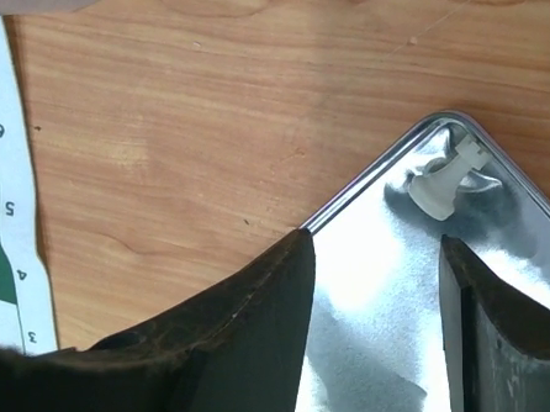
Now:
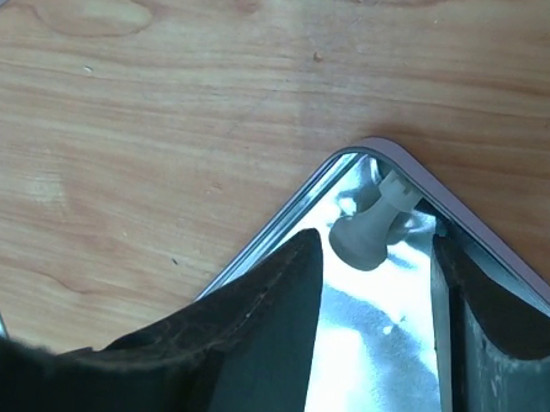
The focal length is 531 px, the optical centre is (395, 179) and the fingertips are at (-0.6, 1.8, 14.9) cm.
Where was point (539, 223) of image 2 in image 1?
out of view
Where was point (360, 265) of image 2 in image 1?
[434, 215]
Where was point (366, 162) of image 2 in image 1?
[444, 129]
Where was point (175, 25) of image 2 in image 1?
[288, 10]
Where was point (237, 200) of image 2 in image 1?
[318, 164]
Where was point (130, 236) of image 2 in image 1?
[206, 197]
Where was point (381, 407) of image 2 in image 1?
[418, 357]
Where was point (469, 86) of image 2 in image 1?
[534, 71]
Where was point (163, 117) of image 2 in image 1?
[261, 89]
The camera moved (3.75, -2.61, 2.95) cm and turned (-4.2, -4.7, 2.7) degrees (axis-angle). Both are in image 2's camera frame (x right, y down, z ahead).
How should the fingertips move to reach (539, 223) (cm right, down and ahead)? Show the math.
Match in image 1: out of view, so can't triangulate
Depth ≈ 14.2 cm
Right of the camera = (x − centre x) × depth / focal length = (539 − 395) × 14.2 / 531 = 3.9 cm
Down from the camera = (y − centre y) × depth / focal length = (223 − 179) × 14.2 / 531 = 1.2 cm
From the fingertips = (right, down, depth) − fingertips = (3.9, 1.2, 14.2) − (-0.6, 1.8, 14.9) = (4.5, -0.6, -0.7) cm
Between the fingers? maybe
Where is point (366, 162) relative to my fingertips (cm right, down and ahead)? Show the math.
Match in image 1: (444, 129)
Lens distortion: small
With the camera's turn undone = (444, 129) rotated by (4.2, 4.7, -2.7) degrees = (486, 85)
Shift in x = 486 − 366 = 120 px
Pixels from centre = 486 − 395 = 91 px
Depth = (focal length × move right − pixels from centre × move ahead) / shift = (531 × 3.75 − 91 × 2.95) / 120 = (1991.25 − 268.45) / 120 = 1722.8 / 120 = 14.4 cm
Right of the camera = (x − centre x) × depth / focal length = (366 − 395) × 14.4 / 531 = -0.8 cm
Down from the camera = (y − centre y) × depth / focal length = (162 − 179) × 14.4 / 531 = -0.5 cm
From the fingertips = (right, down, depth) − fingertips = (-0.8, -0.5, 14.4) − (-0.6, 1.8, 14.9) = (-0.2, -2.3, -0.5) cm
Between the fingers? no
